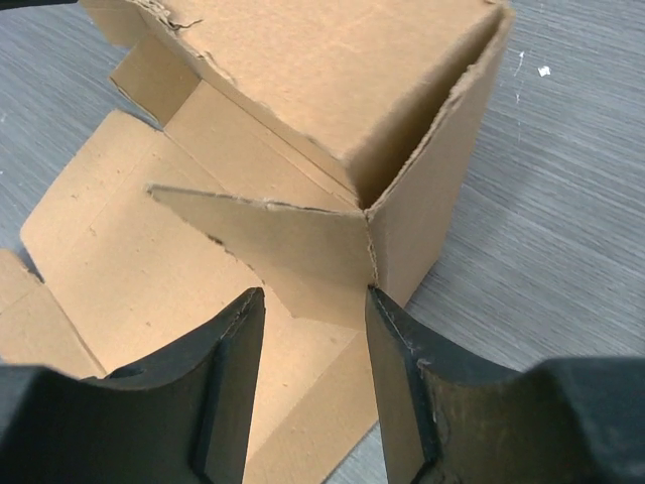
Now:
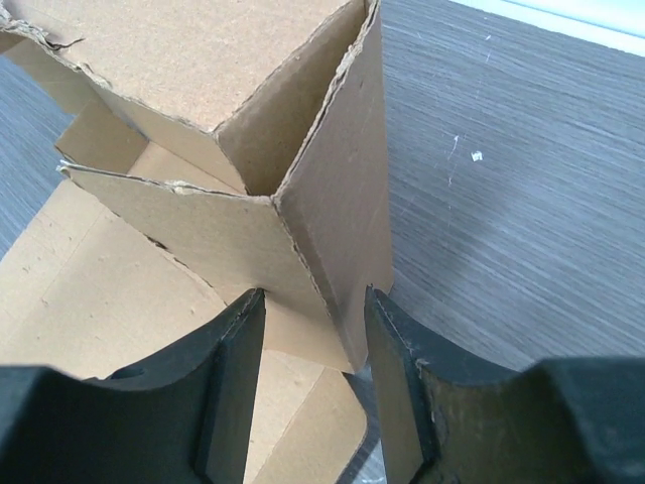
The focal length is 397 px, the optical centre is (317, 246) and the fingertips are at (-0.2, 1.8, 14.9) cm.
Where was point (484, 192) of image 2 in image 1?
[553, 105]
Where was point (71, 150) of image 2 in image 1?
[124, 83]
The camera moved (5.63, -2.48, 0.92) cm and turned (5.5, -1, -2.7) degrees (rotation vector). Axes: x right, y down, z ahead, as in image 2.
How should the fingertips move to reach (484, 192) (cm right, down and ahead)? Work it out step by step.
Match in image 1: (553, 105)
Lens distortion: small
Without the rotation = (553, 105) rotated by (-5.5, 1, 2.7) degrees = (561, 156)
Shift in x = 561 - 484 = 77 px
Pixels from centre = 561 - 317 = 244 px
Depth = (focal length * move right - pixels from centre * move ahead) / shift = (397 * 5.63 - 244 * 0.92) / 77 = (2235.11 - 224.48) / 77 = 2010.63 / 77 = 26.1 cm
Right of the camera = (x - centre x) * depth / focal length = (484 - 317) * 26.1 / 397 = 11.0 cm
Down from the camera = (y - centre y) * depth / focal length = (192 - 246) * 26.1 / 397 = -3.6 cm
Offset = (right, down, depth) - fingertips = (11.0, -3.6, 26.1) - (-0.2, 1.8, 14.9) = (11.2, -5.4, 11.2) cm
Would the fingertips close on that exact spot? no
